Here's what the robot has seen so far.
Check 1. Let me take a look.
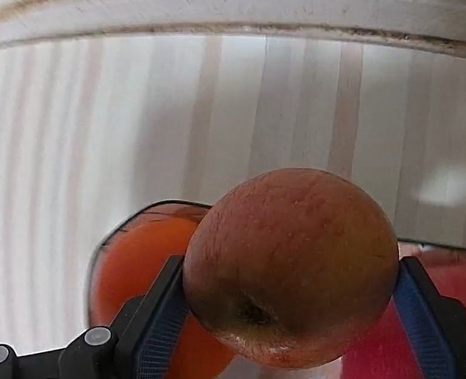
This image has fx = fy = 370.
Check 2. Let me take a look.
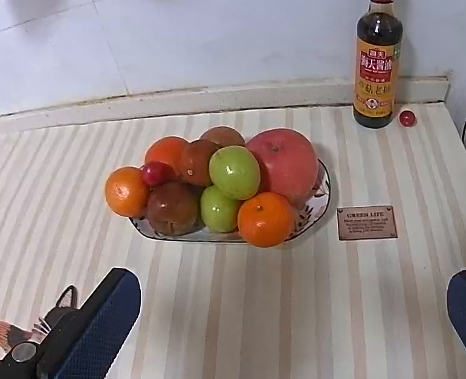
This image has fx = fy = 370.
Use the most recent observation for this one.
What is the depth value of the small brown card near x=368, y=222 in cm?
45.2
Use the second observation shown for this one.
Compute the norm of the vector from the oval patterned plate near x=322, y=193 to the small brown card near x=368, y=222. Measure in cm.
6.9
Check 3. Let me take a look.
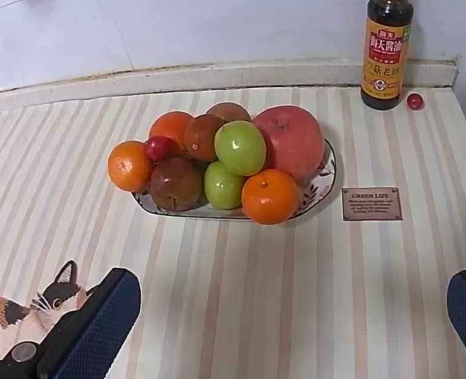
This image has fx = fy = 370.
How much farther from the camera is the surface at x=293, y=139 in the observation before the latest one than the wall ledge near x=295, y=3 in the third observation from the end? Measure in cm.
26.5
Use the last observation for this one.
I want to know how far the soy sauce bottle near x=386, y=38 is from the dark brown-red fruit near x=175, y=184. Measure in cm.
32.6
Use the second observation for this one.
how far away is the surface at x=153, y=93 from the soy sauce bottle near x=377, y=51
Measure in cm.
37.8
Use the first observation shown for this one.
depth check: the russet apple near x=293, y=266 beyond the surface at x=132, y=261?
No.
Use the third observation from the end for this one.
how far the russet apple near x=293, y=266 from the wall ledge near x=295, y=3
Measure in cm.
14.6
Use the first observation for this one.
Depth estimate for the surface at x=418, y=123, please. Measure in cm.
18.6
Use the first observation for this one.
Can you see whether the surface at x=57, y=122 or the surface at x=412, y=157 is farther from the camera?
surface at x=57, y=122
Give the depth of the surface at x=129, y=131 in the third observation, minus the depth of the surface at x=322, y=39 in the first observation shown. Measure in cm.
39.9
